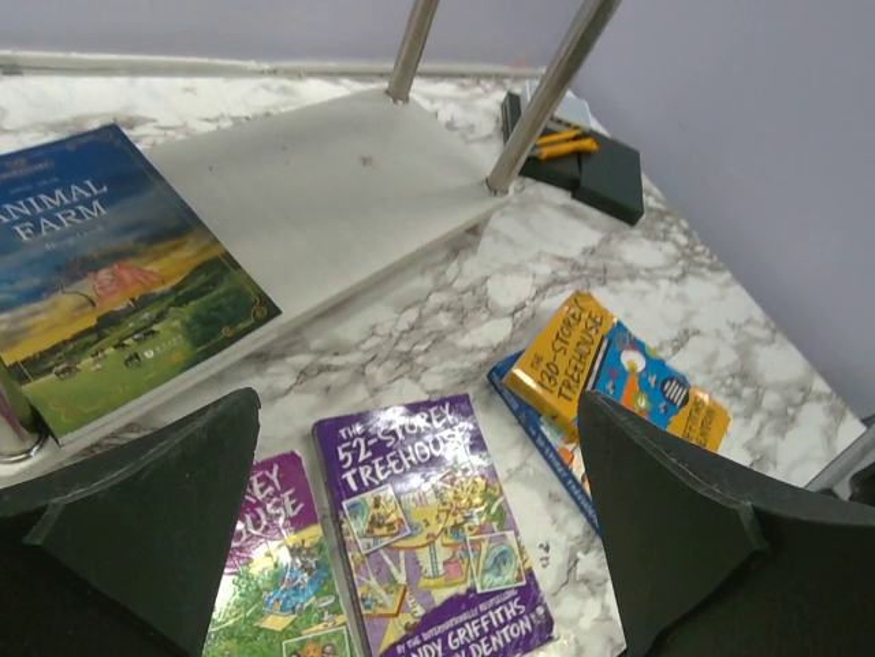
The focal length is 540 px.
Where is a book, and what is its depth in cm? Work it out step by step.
Location: (435, 557)
Edges: (343, 555), (513, 516)
Size in pixels = √((513 - 343)² + (555 - 516)²) = 174 px
Actual size ≈ 13.3 cm
Depth = focal length × actual size / size in pixels = 540 × 13.3 / 174 = 41.3 cm
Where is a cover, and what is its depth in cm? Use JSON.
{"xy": [123, 293], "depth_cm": 33.9}
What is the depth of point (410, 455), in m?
0.417
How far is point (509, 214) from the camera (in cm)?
66.7
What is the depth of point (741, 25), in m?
0.712
